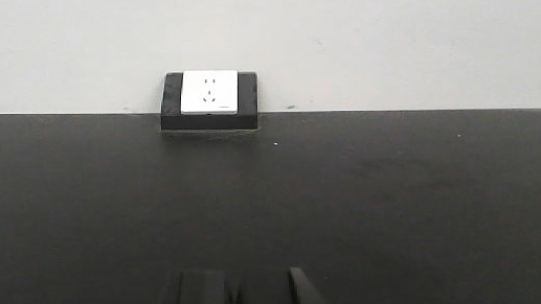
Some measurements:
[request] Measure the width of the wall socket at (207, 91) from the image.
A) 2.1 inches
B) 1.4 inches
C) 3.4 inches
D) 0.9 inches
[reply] C)
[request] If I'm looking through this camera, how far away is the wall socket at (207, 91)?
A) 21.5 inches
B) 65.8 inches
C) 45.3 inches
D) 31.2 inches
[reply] D)
